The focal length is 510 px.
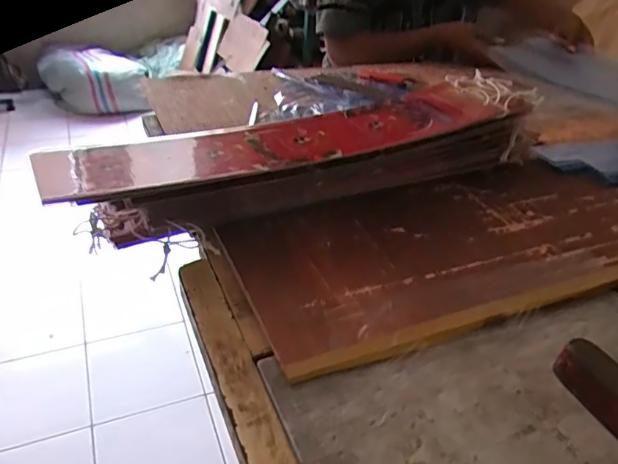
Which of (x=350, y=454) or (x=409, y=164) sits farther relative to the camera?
(x=409, y=164)

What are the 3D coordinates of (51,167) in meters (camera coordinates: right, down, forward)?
(-0.276, -0.069, 0.547)

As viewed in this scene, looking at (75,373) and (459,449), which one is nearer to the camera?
(459,449)

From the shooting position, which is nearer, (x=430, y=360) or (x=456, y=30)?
(x=430, y=360)

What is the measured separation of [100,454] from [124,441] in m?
0.07

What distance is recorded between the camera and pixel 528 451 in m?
0.40

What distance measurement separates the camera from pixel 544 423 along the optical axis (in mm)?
418

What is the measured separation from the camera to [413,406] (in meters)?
0.42

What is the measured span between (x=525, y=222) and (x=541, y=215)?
0.03 m

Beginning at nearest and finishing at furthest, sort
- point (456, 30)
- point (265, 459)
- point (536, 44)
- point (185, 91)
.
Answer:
point (265, 459) < point (185, 91) < point (536, 44) < point (456, 30)

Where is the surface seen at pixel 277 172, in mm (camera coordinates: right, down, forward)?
(-34, -63, 545)

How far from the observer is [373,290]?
51.8cm

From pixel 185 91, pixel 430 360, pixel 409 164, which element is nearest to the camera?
pixel 430 360

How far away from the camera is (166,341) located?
1.66m

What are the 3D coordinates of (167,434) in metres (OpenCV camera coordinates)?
(-0.389, 0.557, 1.408)

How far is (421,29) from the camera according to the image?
1.46m

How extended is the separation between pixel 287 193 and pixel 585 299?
1.118ft

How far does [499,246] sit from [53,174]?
0.52m

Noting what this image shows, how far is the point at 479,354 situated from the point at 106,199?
0.37m

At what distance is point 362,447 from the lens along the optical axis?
389 mm

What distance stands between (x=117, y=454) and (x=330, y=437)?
1.19 m

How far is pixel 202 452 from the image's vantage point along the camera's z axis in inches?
53.49

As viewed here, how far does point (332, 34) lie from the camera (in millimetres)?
1393
